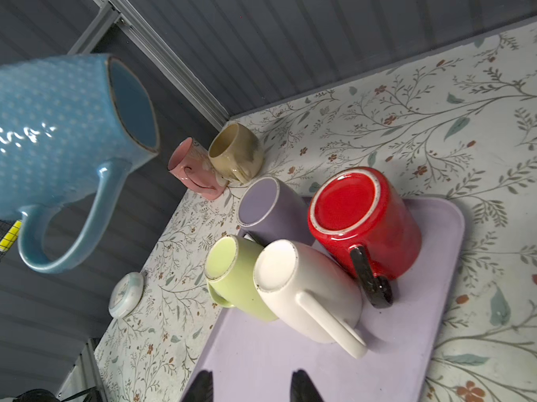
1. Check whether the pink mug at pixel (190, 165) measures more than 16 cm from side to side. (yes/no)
No.
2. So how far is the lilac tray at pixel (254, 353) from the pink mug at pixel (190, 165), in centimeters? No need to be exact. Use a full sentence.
The real-world distance between the lilac tray at pixel (254, 353) and the pink mug at pixel (190, 165) is approximately 37 cm.
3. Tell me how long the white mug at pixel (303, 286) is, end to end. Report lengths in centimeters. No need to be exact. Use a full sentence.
Measured along its longest side, the white mug at pixel (303, 286) is about 12 cm.
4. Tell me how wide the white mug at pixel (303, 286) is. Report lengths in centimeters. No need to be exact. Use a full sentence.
The width of the white mug at pixel (303, 286) is 7 cm.
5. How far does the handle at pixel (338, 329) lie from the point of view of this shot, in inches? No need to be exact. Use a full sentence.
The estimated depth of the handle at pixel (338, 329) from the camera is 9 in.
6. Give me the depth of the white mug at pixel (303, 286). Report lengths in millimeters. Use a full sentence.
In camera coordinates, the white mug at pixel (303, 286) has a depth of 232 mm.
